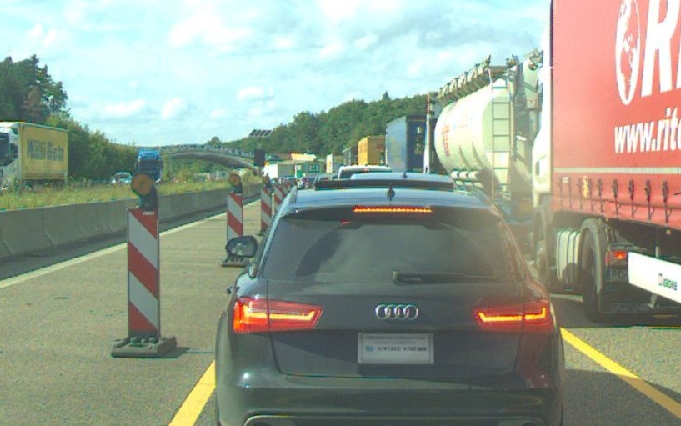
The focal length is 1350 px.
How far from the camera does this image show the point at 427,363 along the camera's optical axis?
637 centimetres

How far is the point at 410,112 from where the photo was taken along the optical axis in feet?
188

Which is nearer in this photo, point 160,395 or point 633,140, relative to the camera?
point 160,395

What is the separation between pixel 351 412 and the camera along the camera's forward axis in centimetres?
636

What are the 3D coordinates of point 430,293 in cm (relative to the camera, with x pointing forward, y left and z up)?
(648, -43, -37)

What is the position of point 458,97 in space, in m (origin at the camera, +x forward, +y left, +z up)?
(34.27, -3.02, 2.82)

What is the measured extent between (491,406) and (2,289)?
12680 mm

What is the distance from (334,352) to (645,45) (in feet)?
21.7

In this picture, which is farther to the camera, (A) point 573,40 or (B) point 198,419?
(A) point 573,40

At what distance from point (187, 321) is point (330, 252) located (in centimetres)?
785

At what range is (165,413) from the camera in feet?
28.8

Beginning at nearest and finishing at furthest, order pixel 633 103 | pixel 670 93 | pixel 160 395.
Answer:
pixel 160 395 → pixel 670 93 → pixel 633 103

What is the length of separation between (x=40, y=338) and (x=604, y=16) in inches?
253

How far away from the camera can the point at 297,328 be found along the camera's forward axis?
21.1 ft

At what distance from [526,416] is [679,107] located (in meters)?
5.11

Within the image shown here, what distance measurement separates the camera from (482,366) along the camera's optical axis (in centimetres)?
636

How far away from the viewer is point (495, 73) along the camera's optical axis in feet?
88.1

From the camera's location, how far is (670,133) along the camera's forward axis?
11224 millimetres

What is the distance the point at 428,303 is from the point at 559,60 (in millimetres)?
10992

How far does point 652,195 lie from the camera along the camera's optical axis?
11.9m

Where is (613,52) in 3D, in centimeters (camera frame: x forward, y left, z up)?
(1340, -274, 154)

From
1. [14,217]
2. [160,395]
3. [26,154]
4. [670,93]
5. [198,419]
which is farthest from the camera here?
[26,154]

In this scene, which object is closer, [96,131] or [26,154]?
[96,131]
